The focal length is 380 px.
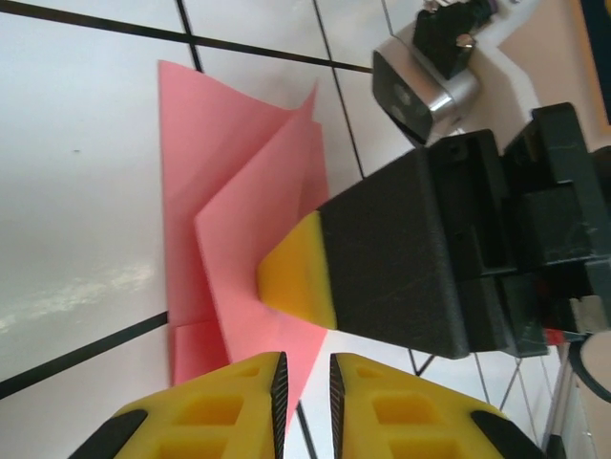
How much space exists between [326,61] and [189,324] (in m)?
0.17

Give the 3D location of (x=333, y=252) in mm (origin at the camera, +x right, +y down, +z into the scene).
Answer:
(9, 6, 109)

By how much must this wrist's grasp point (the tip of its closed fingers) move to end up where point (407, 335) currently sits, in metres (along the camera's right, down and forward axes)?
(0.026, -0.007, 0.006)

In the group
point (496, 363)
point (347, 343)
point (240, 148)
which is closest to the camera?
point (240, 148)

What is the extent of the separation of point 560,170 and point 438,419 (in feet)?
0.23

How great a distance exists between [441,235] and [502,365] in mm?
327

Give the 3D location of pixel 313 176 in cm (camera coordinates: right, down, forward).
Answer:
(0.5, -2.8, 19.5)

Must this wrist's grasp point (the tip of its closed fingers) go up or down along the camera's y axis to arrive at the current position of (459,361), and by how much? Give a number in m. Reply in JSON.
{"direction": "down", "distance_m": 0.066}

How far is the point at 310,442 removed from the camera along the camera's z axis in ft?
0.53

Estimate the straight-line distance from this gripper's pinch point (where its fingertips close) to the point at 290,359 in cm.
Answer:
7.2

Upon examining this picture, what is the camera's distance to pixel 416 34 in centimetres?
14.5

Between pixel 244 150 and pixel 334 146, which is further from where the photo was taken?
pixel 334 146

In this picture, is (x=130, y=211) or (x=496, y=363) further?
(x=496, y=363)

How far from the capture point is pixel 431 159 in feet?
0.36

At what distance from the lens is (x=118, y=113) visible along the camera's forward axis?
0.12 m

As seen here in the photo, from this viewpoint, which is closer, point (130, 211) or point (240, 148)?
point (130, 211)

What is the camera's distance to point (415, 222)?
0.10 meters

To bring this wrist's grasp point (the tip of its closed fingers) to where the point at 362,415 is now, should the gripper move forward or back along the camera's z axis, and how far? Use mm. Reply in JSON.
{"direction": "back", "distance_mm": 31}

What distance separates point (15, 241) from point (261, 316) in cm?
8.7

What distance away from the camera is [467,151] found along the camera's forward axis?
0.365 ft

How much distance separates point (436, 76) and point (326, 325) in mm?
103

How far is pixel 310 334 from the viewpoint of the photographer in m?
0.17

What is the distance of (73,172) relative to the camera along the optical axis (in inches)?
4.38

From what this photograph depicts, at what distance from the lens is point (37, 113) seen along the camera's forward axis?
4.22 inches

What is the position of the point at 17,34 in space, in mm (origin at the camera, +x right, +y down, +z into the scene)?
(-81, -56, 107)

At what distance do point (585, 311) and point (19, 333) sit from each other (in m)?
0.14

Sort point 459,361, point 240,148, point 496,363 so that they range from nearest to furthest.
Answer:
point 240,148 → point 459,361 → point 496,363
